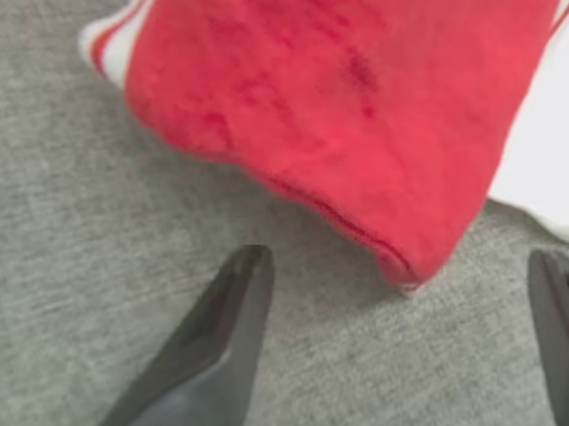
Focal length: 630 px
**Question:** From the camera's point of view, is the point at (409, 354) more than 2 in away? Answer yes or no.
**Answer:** Yes.

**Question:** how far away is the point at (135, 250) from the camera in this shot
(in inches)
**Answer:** 3.9 in.

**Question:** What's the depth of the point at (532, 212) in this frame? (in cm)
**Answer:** 12.4 cm.

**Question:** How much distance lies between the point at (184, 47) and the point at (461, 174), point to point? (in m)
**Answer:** 0.043 m.

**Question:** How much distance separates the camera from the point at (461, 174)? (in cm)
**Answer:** 9.3 cm.

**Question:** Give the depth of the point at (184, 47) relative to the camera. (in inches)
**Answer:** 3.3 in.

